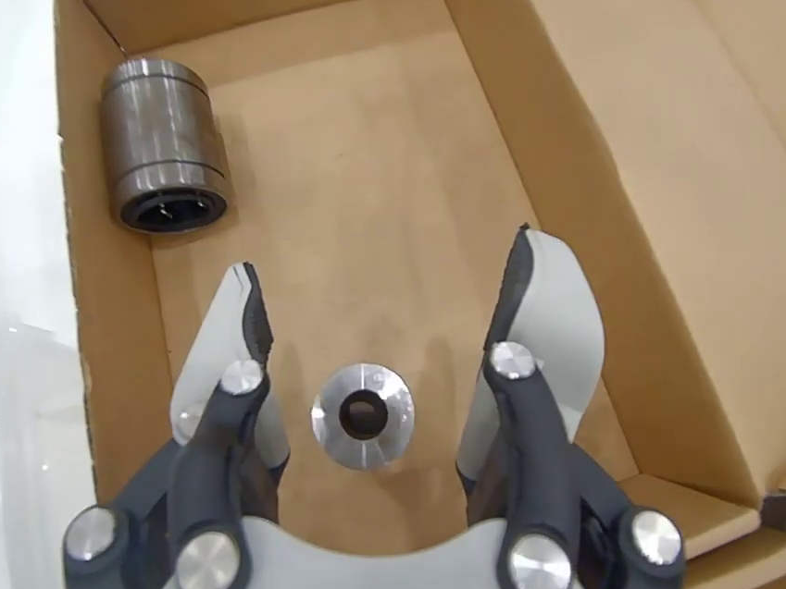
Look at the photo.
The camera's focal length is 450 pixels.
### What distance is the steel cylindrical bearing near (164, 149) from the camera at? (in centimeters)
19.3 cm

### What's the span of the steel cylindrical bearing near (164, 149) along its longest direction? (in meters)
0.083 m

